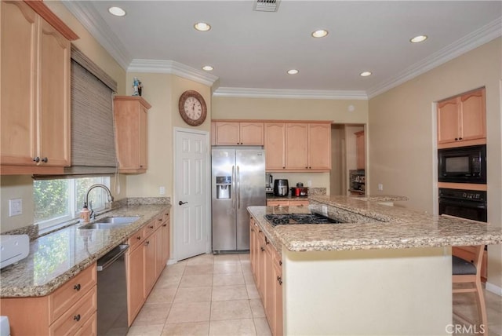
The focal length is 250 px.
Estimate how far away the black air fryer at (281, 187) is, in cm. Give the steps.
Edge pixels: (281, 178), (281, 196)
Real size: about 33.8 cm
Size in pixels = 196 - 178 = 18 px
Distance from the camera = focal length * real size / size in pixels = 250 * 33.8 / 18 = 469.4 cm
